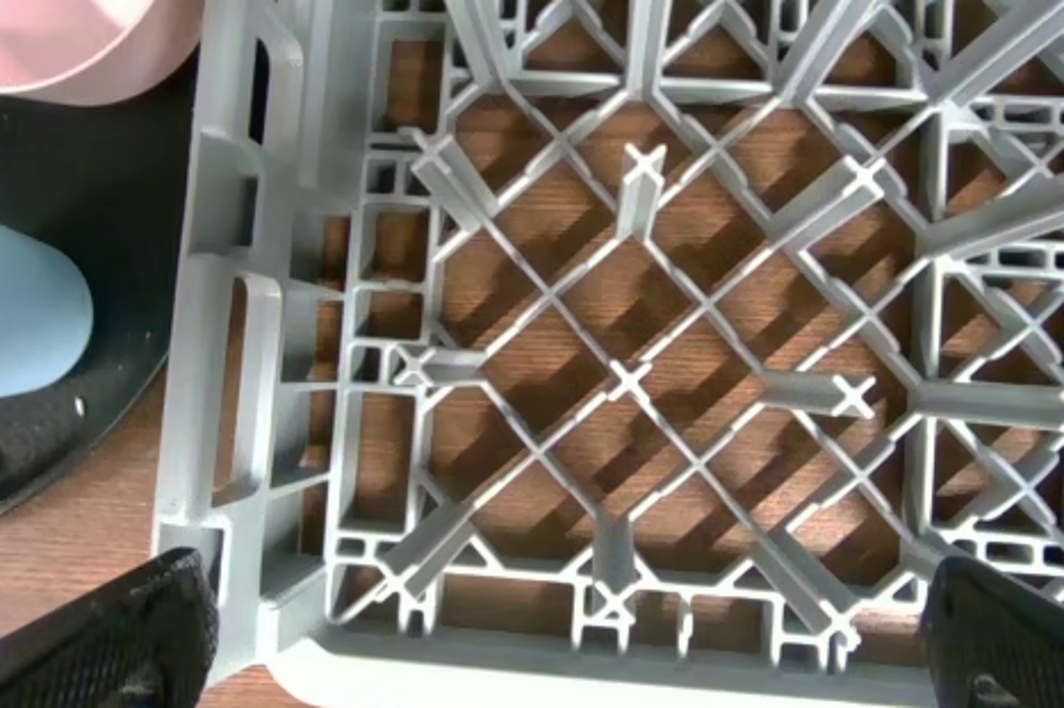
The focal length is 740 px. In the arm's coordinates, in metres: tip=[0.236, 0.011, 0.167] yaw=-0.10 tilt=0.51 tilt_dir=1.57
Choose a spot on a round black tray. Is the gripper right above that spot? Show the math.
Round black tray: at (71, 171)
Where the gripper would land: (585, 457)
Offset right in the picture ≈ -0.202 m
Offset up in the picture ≈ 0.107 m
Picture right, in the arm's axes = (cos(yaw), sin(yaw)) = (cos(-0.10), sin(-0.10)) = (0.995, -0.100)
Picture up, in the arm's axes = (-sin(yaw), cos(yaw)) = (0.100, 0.995)
Move = offset right · picture right + offset up · picture up = -0.202 · (0.995, -0.100) + 0.107 · (0.100, 0.995) = (-0.190, 0.127) m
Target = tip + move = (0.236, 0.011) + (-0.190, 0.127) = (0.046, 0.138) m
Distance to move = √((-0.190)² + 0.127²) = 0.229 m
Lined up (within 0.02 m)? 0.229 ≥ 0.02, so no
